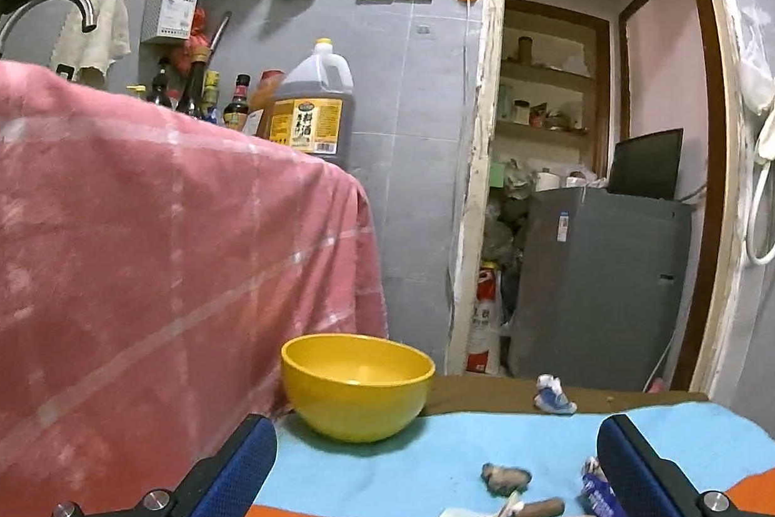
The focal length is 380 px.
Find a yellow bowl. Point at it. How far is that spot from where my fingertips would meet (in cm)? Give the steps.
Where the fingertips would meet: at (431, 407), depth ≈ 13.1 cm
Yellow bowl: at (355, 387), depth ≈ 26.8 cm
Forward = object depth − fingertip depth = 26.8 − 13.1 = 13.7 cm
Right of the fingertips ≈ -5.5 cm
Down from the fingertips ≈ 2.3 cm
Straight-line distance = √(forward² + right² + down²) = √(13.7² + (-5.5)² + 2.3²) = 14.9 cm
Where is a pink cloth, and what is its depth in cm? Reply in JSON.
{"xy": [130, 260], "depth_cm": 13.4}
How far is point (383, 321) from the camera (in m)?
0.713
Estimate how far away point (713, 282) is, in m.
0.838
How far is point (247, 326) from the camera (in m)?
0.278
